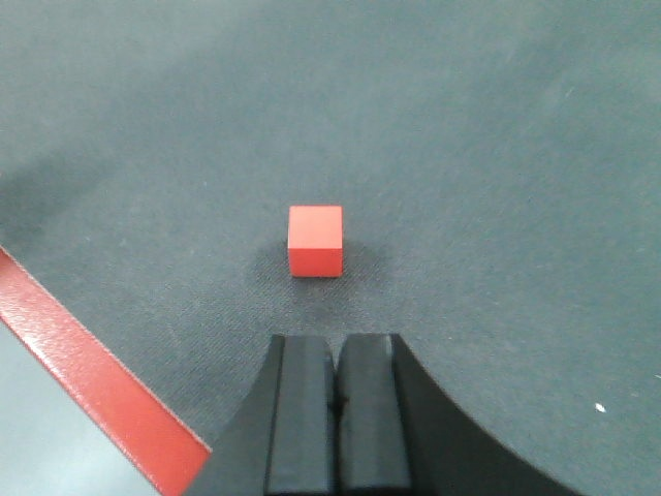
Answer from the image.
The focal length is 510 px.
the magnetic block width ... 1.4 inches
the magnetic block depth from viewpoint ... 12.8 inches
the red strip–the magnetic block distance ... 6.1 inches
